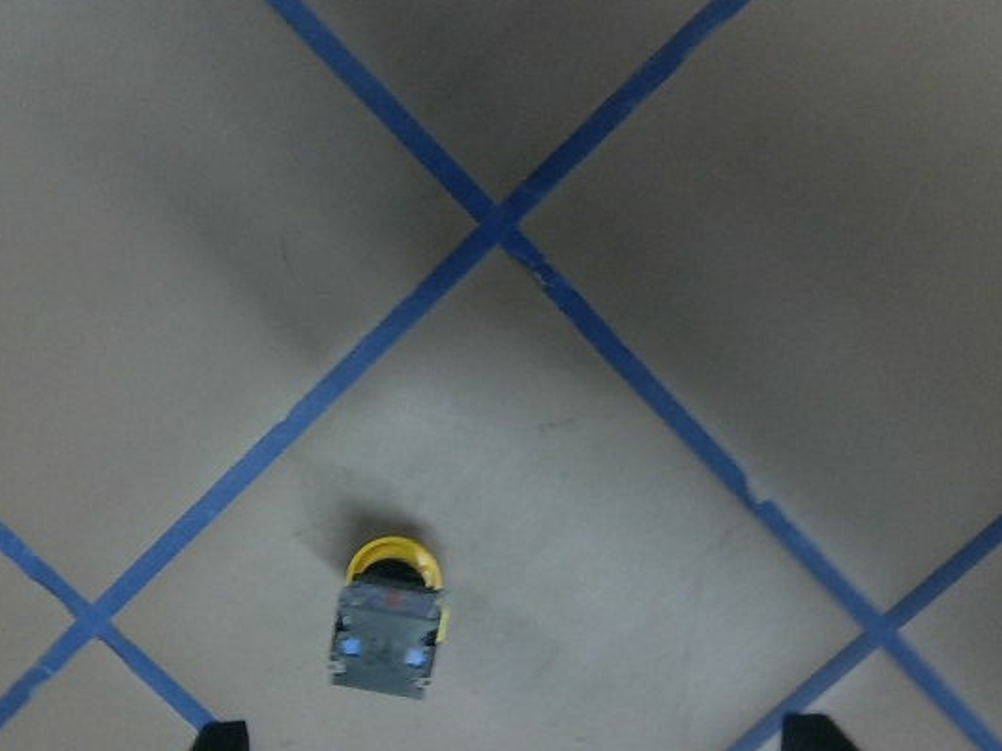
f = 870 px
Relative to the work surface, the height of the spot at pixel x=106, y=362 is 0 mm.
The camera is 358 mm above the work surface.
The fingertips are 209 mm off the work surface.
